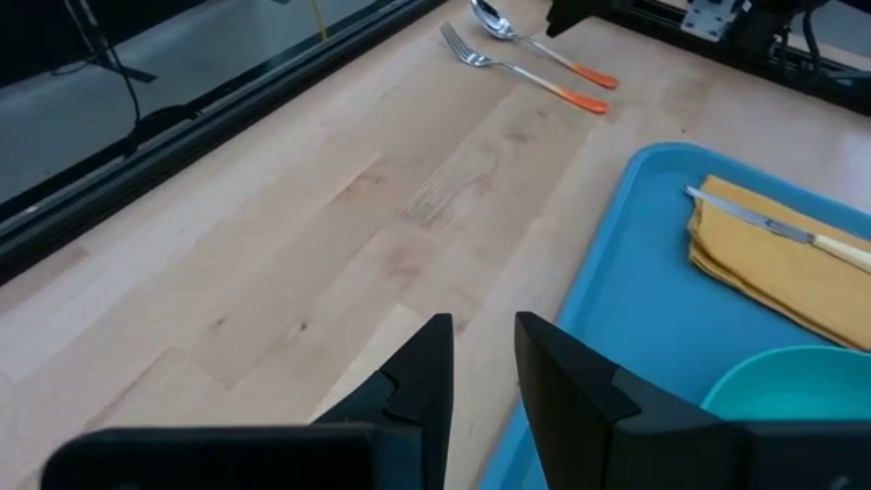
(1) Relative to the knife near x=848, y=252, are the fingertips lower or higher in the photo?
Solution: Lower
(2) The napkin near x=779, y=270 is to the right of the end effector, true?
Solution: Yes
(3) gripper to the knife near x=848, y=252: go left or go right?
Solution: right
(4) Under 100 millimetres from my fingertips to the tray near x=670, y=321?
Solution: No
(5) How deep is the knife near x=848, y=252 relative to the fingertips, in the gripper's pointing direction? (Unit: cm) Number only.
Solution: 23.8
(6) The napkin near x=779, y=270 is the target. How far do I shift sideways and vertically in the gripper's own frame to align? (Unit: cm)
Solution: 25.7 to the right; 7.7 down
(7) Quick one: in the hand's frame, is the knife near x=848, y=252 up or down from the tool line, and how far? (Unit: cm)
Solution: 6.8 down
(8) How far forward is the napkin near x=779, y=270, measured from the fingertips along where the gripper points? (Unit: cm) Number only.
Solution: 22.2
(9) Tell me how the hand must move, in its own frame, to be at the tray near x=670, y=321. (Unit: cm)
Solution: 15.5 to the right; 10.1 down; 18.3 forward
